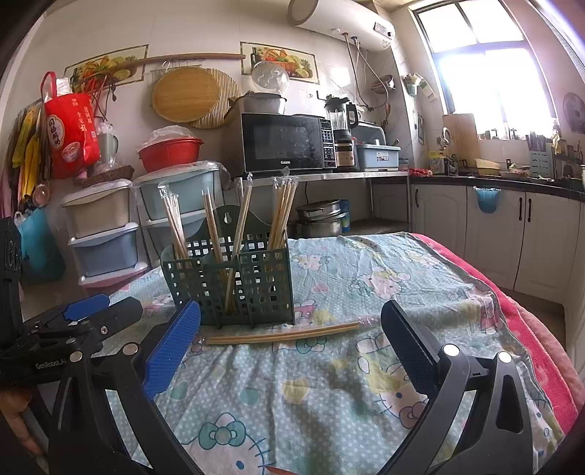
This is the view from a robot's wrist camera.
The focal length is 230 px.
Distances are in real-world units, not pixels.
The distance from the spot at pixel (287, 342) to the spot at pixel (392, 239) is 47.5 cm.
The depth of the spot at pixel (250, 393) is 17.7 cm.
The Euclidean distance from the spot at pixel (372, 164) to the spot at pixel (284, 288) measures 121.1 cm.
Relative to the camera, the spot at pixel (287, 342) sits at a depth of 24.9 cm.
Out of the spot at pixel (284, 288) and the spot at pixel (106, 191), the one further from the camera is the spot at pixel (106, 191).
